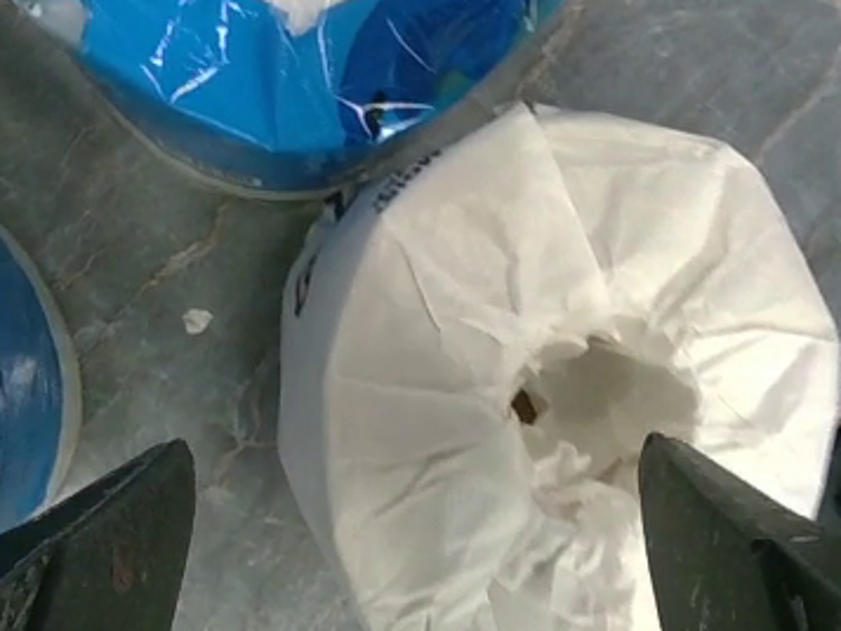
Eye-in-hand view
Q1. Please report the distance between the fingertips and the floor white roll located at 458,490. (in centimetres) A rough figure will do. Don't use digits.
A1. one centimetre

